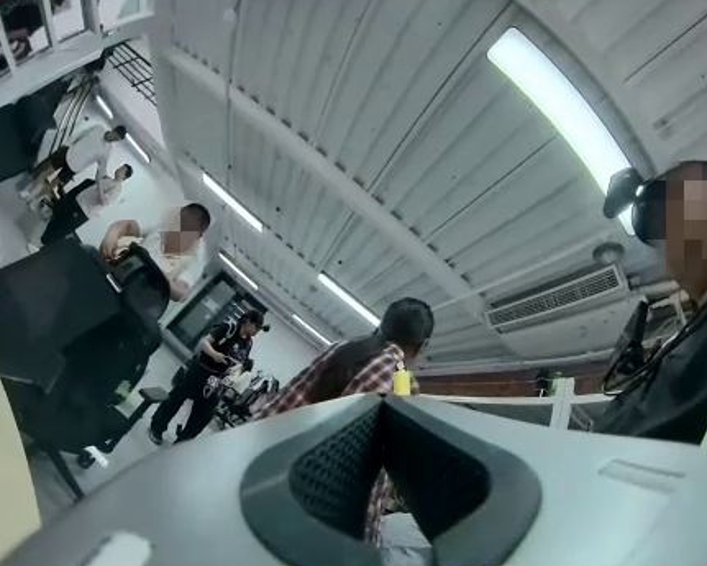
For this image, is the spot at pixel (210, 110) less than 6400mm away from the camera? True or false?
True

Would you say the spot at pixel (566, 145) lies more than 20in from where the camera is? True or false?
True

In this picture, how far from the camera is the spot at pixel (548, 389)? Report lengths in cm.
I'd say 135.9cm.

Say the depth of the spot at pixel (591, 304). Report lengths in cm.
Somewhere near 140.1cm.

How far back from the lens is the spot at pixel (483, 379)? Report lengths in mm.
2779mm, roughly.

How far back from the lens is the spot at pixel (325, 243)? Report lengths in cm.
Approximately 340.7cm.

